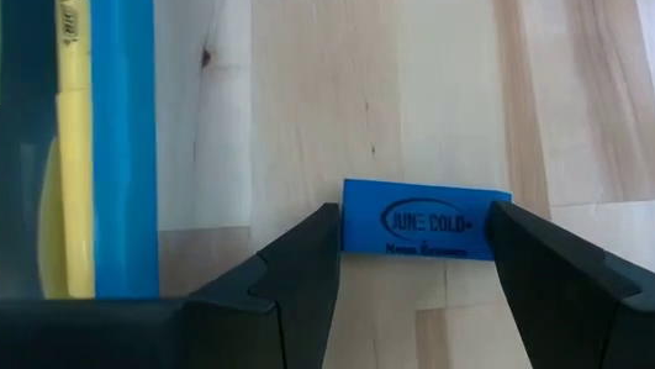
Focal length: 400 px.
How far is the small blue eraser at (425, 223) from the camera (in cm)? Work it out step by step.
True size ≈ 1.9 cm
Opposite edges: (423, 256), (428, 186)
Size in the image = √((428 − 423)² + (256 − 186)²) = 70 px
Distance = focal length × true size / size in the image = 400 × 1.9 / 70 = 10.9 cm
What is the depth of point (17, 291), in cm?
9.0
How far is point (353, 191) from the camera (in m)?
0.107
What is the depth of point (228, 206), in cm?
10.6
